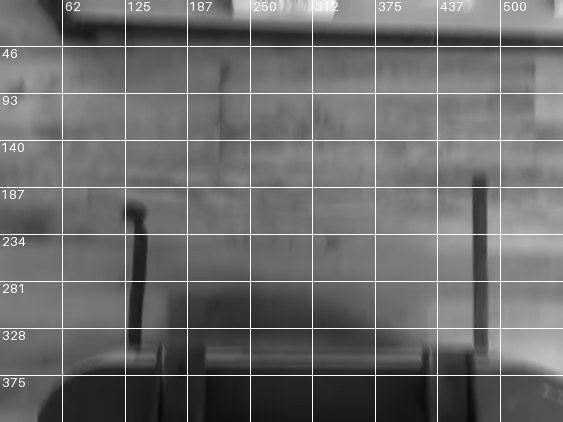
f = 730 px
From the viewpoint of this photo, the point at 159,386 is 62cm away.
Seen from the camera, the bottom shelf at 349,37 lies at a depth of 97cm.
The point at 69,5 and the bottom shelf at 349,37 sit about 36cm from each other.
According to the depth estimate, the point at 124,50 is 100cm from the camera.
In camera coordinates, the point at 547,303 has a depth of 99cm.
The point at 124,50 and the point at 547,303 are 66cm apart.
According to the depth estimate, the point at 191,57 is 100cm from the camera.
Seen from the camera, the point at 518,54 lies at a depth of 101cm.
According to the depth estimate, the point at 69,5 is 92cm from the camera.
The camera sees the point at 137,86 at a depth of 100cm.
